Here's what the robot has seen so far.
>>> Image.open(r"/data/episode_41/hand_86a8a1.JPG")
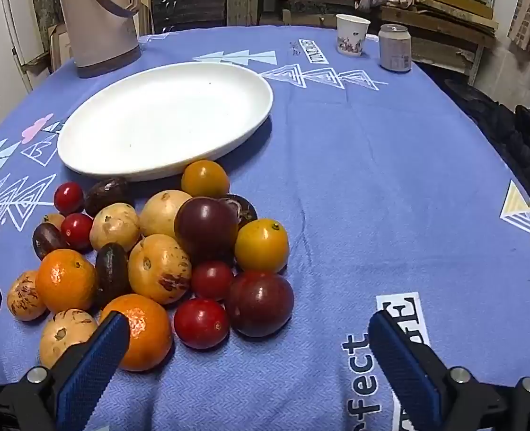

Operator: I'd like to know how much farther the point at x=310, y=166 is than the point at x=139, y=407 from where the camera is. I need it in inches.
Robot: around 5.9 inches
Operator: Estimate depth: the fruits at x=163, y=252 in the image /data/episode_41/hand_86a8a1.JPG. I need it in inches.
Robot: around 6.6 inches
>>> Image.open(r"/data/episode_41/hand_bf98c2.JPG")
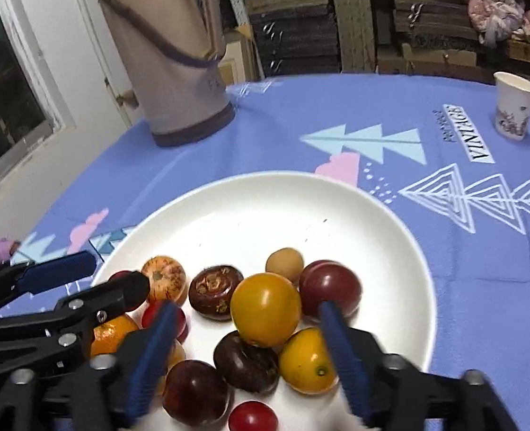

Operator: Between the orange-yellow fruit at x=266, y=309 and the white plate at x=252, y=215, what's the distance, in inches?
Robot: around 5.6 inches
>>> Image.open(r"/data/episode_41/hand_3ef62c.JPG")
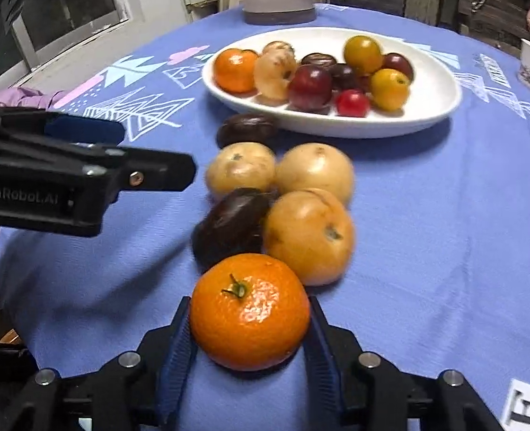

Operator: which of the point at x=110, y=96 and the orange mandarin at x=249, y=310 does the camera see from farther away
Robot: the point at x=110, y=96
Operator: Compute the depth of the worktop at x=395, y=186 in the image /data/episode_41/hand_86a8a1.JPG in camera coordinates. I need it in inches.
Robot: around 10.4 inches
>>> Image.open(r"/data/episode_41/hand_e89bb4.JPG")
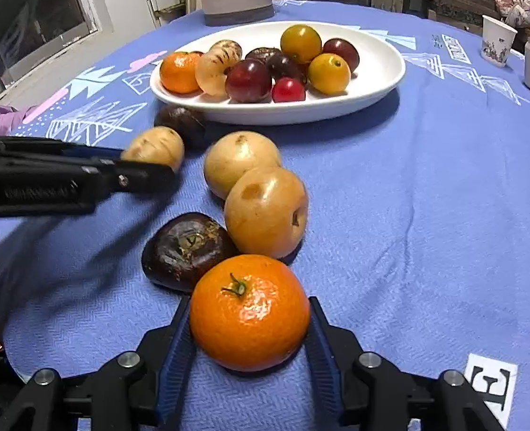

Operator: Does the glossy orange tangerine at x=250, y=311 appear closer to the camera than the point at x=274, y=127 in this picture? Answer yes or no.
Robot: yes
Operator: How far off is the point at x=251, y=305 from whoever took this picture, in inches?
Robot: around 3.5 inches
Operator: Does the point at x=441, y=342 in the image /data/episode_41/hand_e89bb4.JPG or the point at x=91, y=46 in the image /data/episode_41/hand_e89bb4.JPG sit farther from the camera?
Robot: the point at x=91, y=46 in the image /data/episode_41/hand_e89bb4.JPG
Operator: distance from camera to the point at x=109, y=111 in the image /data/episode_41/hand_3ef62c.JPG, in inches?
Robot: around 12.0 inches
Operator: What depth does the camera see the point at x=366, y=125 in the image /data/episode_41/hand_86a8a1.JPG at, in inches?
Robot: around 13.2 inches
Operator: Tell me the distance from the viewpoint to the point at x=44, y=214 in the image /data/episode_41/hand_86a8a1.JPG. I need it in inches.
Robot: around 9.3 inches
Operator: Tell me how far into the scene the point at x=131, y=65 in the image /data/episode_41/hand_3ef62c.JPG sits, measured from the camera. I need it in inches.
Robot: around 16.2 inches
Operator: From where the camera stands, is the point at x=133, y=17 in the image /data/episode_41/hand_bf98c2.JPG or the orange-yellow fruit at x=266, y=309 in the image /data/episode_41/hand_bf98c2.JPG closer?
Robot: the orange-yellow fruit at x=266, y=309 in the image /data/episode_41/hand_bf98c2.JPG
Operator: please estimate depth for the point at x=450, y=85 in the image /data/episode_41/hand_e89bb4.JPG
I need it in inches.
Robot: around 10.8 inches
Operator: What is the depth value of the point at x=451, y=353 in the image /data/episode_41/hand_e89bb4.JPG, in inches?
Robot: around 4.1 inches
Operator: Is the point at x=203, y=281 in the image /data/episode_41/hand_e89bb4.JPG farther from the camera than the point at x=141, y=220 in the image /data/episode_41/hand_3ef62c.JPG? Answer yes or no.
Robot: no
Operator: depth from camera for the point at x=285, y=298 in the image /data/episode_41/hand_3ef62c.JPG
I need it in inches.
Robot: around 3.7 inches
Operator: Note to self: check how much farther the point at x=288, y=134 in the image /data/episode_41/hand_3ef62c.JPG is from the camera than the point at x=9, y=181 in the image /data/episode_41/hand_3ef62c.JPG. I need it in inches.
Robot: around 6.7 inches
